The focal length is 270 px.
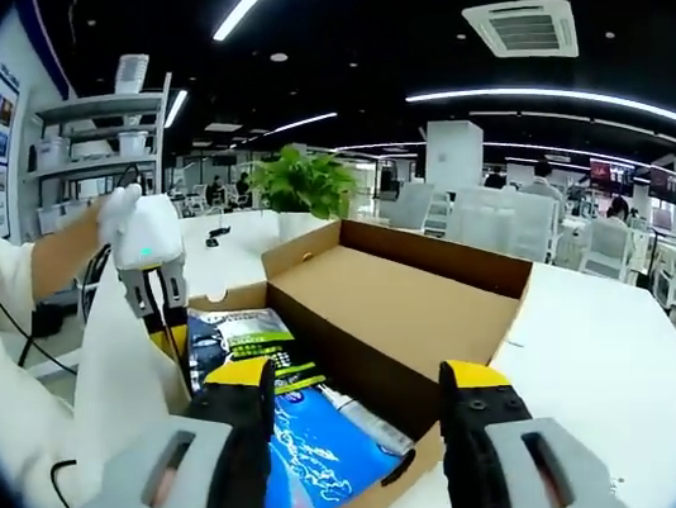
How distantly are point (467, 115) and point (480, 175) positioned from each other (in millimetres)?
1217

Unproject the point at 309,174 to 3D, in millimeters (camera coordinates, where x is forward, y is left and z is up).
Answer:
(770, 86, 238)

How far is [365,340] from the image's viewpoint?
8.98 inches

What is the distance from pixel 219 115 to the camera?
4.445m

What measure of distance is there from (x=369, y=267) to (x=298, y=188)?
1.640ft

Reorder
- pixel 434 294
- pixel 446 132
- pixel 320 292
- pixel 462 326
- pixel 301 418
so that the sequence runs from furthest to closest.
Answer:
1. pixel 446 132
2. pixel 320 292
3. pixel 434 294
4. pixel 462 326
5. pixel 301 418

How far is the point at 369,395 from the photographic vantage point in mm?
227

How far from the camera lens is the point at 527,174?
408.3cm

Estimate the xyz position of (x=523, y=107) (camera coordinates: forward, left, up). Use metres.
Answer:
(3.205, -3.159, 2.488)

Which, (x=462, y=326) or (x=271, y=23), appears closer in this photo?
(x=462, y=326)

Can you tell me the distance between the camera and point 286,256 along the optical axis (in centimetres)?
37.5

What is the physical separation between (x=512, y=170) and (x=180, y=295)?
568.1 centimetres

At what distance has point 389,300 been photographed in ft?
0.905

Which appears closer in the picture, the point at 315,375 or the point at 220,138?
the point at 315,375

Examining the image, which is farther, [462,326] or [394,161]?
[394,161]

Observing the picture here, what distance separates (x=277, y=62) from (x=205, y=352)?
3808 millimetres

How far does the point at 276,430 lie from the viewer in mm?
161

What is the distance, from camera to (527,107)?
123.72 inches

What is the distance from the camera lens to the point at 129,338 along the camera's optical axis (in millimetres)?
317

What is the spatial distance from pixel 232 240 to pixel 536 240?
47.36 inches

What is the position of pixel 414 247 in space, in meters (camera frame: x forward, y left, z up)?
(0.336, -0.099, 0.008)

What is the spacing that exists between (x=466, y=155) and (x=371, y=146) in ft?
6.366

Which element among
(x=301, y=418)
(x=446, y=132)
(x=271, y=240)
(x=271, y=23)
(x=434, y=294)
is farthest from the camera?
(x=446, y=132)
